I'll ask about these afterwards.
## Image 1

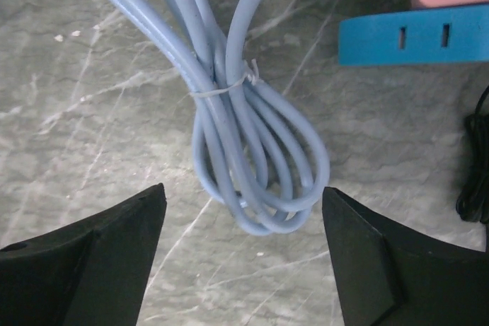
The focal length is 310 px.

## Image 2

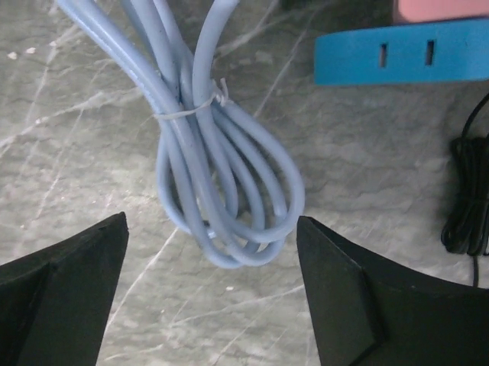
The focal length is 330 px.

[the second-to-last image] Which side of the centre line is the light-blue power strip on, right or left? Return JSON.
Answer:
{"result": "right"}
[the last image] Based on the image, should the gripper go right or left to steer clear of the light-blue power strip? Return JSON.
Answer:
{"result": "left"}
